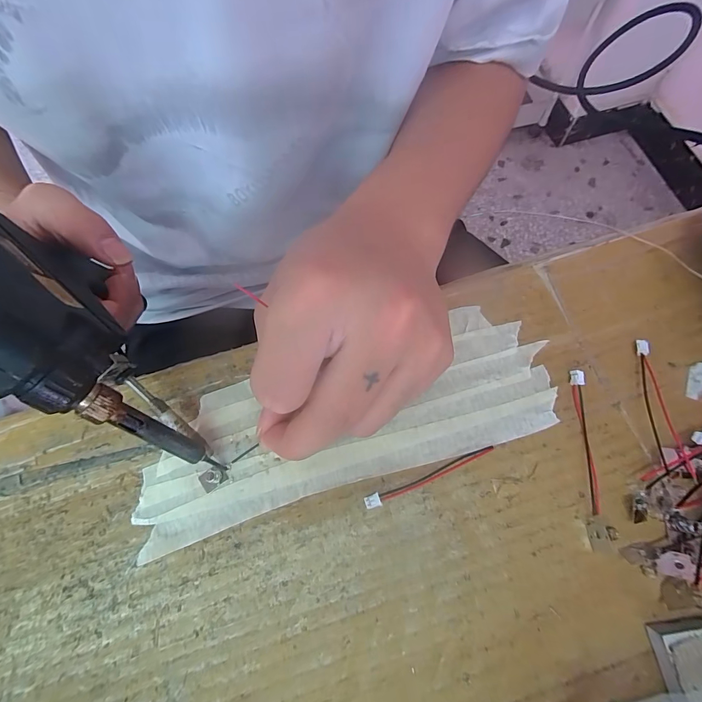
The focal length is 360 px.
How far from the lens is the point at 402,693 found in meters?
0.142

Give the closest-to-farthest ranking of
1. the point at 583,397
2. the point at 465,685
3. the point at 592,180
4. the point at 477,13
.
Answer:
the point at 465,685 → the point at 583,397 → the point at 477,13 → the point at 592,180

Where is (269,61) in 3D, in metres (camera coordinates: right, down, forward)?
(-0.040, -0.143, 0.179)

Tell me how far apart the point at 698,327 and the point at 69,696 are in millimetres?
328

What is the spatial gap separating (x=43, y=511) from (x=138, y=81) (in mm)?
218

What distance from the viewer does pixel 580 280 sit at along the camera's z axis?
199mm

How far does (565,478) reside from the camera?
0.166 metres

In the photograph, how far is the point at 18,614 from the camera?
6.02 inches

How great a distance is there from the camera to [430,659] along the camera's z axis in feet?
0.476

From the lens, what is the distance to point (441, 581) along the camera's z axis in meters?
0.153

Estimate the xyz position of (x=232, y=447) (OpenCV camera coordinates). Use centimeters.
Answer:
(-5.7, 4.6, 17.4)

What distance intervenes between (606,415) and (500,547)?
3.18 inches

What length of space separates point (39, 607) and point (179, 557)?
0.198ft

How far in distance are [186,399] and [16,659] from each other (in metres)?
0.119

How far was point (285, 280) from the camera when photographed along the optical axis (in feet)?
0.420

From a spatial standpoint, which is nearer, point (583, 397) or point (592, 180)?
point (583, 397)

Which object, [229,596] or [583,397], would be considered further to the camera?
[583,397]

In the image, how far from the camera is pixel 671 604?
146mm

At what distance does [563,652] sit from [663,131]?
5.033 ft

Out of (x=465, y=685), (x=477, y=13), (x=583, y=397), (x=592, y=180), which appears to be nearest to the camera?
(x=465, y=685)

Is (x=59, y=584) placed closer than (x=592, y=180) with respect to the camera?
Yes

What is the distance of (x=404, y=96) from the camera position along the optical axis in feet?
0.746

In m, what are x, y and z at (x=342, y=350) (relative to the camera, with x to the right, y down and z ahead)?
(-0.003, 0.000, 0.129)
